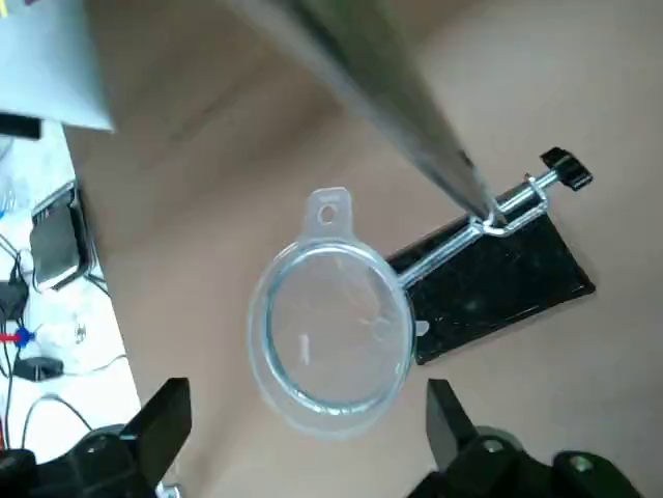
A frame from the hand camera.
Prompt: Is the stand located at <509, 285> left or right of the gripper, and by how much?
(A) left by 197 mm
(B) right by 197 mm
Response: (B) right by 197 mm

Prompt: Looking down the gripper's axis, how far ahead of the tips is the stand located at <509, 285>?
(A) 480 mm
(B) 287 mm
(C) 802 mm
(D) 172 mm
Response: (B) 287 mm

